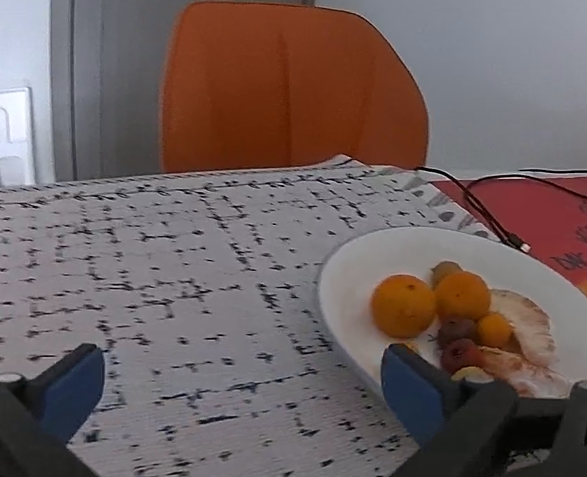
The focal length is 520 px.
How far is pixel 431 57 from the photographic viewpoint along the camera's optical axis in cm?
122.8

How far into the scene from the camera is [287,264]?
0.386m

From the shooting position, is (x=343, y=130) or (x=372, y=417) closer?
(x=372, y=417)

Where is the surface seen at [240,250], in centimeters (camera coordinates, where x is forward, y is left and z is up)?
(39.8, 4.1, -0.9)

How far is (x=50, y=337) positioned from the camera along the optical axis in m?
0.276

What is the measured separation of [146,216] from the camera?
42.2 cm

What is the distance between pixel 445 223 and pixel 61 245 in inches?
13.51

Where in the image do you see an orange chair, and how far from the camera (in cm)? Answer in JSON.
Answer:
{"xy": [293, 91], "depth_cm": 81.9}

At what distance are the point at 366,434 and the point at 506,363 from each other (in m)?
0.097

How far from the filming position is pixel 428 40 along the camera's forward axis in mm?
1226

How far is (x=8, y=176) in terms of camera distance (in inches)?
59.11

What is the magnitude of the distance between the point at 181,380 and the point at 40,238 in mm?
187

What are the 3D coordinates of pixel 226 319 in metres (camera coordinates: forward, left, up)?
(0.322, 0.042, -0.051)

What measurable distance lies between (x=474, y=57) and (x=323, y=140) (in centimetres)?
51.2

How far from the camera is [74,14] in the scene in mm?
1377

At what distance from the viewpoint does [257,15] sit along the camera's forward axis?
77.1cm

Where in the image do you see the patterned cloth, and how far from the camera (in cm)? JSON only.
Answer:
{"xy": [7, 265], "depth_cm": 33.3}

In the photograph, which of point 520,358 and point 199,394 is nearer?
point 199,394
